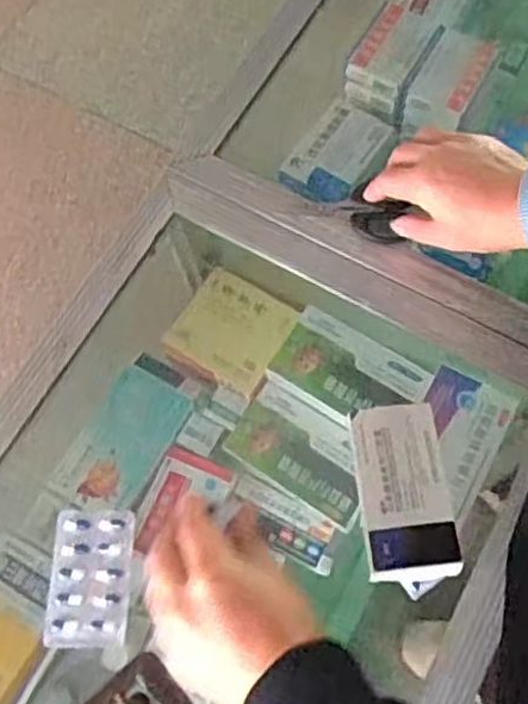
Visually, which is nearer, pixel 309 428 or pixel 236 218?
pixel 236 218

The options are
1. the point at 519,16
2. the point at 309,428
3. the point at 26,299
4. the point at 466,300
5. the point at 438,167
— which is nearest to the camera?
the point at 438,167

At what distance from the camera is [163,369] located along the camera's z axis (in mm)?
755

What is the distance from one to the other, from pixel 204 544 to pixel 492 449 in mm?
311

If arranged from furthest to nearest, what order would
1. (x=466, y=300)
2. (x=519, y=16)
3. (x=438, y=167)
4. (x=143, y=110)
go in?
(x=143, y=110) > (x=519, y=16) > (x=466, y=300) > (x=438, y=167)

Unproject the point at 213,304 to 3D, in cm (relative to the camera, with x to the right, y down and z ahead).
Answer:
(-5.0, -4.9, 75.0)

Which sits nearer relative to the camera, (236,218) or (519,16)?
(236,218)

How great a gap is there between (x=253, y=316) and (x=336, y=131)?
25.6cm

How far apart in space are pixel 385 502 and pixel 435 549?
0.142 ft

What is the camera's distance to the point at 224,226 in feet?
1.995

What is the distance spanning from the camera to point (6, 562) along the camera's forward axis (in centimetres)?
69.0

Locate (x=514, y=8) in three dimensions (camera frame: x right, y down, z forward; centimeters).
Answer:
(36.7, -50.3, 103.0)

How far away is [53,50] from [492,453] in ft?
5.156

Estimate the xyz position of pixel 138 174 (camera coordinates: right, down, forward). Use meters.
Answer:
(-0.275, -0.392, 1.613)

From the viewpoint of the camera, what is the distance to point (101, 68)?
170.7cm

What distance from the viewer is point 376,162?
0.833 metres

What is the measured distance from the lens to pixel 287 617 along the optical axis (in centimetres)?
41.9

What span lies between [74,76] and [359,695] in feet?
5.264

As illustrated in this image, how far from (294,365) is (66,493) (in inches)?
9.70

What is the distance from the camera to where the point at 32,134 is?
1.706m

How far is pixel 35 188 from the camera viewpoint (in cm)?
160.7

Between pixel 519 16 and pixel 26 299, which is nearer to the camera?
pixel 519 16

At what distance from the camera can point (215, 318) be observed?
0.737 metres
